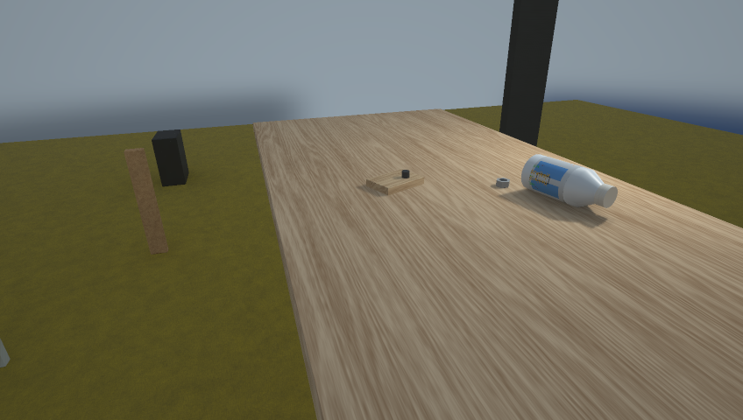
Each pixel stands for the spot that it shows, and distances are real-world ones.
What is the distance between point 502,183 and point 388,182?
about 7.1 inches
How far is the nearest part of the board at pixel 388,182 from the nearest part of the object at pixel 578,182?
about 5.8 inches
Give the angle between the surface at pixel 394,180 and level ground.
about 1 deg
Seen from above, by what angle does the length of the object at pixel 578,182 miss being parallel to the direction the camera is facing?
about 30 deg
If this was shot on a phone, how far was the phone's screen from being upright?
about 24 deg
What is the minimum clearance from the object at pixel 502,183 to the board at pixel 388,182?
about 4.5 inches
